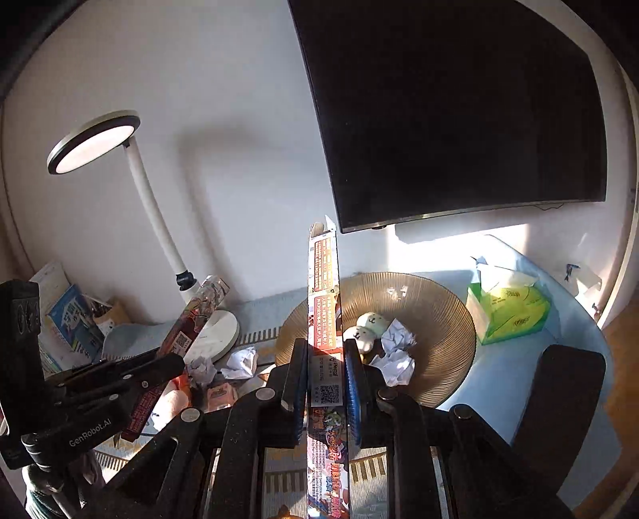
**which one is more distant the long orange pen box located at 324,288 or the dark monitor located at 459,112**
It would be the dark monitor.

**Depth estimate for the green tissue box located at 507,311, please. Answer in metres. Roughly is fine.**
The green tissue box located at 507,311 sits about 0.29 metres away.

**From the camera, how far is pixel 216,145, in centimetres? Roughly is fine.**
Maybe 36 centimetres.

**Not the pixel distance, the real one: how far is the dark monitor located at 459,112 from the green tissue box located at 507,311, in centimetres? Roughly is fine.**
It's about 31 centimetres.

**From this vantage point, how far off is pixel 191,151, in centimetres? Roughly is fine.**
Somewhere near 36 centimetres.

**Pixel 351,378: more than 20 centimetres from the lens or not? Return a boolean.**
False

